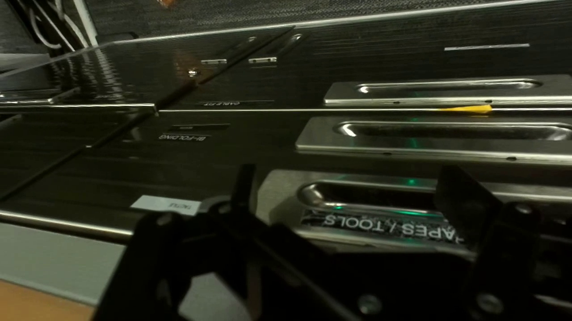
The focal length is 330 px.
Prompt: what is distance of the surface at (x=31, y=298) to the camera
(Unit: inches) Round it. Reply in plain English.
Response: Measured from the camera, the surface at (x=31, y=298) is 6 in away.

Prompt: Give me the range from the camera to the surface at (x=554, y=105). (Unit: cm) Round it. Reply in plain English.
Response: From where the picture was taken, the surface at (x=554, y=105) is about 24 cm away.

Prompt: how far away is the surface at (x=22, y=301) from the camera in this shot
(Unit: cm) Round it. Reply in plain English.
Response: From the lens, the surface at (x=22, y=301) is about 16 cm away.

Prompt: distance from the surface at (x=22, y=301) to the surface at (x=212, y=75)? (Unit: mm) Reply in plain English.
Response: The surface at (x=212, y=75) lies at a distance from the surface at (x=22, y=301) of about 347 mm.

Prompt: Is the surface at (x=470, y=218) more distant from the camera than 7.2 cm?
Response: Yes

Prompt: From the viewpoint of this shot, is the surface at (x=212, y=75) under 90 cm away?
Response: Yes

